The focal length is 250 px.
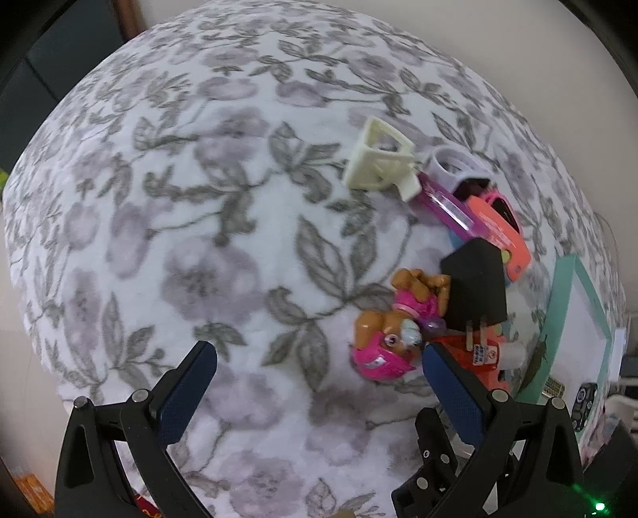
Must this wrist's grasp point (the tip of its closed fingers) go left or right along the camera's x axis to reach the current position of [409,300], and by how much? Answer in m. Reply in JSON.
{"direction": "right", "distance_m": 0.054}

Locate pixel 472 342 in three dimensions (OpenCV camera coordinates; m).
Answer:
(0.096, 0.043, 0.127)

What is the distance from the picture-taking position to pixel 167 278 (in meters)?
0.147

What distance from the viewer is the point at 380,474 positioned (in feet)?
0.447

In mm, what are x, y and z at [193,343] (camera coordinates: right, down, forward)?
(-82, 46, 142)

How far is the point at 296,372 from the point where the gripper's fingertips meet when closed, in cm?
3.4

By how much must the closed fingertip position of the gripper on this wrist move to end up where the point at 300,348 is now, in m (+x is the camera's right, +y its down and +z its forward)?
(-0.011, 0.012, 0.018)

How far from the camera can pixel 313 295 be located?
156 millimetres

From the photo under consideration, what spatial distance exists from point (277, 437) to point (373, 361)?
0.283 feet

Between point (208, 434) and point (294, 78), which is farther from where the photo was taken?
point (294, 78)

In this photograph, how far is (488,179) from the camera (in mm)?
153

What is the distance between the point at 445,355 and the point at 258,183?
15.8 centimetres

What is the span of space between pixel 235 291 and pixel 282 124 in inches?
5.50

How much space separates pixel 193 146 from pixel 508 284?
0.906 ft

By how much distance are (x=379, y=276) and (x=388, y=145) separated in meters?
0.114

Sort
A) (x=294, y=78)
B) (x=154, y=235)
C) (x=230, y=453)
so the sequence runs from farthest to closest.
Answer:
(x=294, y=78) > (x=154, y=235) > (x=230, y=453)

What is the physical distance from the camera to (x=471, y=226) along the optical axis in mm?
144

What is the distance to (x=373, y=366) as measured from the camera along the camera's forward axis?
122 millimetres

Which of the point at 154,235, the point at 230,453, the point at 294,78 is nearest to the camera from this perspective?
the point at 230,453

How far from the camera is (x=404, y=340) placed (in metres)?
0.124

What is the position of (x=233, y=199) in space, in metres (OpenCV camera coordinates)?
(-0.060, -0.053, 0.161)

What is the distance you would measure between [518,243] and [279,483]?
9.91 inches

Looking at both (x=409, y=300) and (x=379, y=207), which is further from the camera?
(x=379, y=207)

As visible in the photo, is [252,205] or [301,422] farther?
[252,205]

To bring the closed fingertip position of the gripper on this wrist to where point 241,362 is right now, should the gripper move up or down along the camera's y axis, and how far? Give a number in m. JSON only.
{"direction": "down", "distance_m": 0.021}

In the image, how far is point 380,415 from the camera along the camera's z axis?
146mm

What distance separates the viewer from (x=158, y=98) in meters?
0.174
